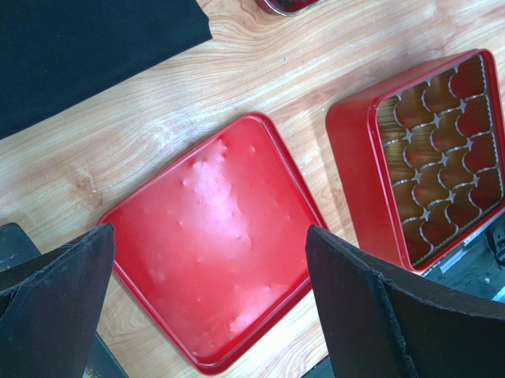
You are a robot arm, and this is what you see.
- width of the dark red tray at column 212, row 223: 0.190 m
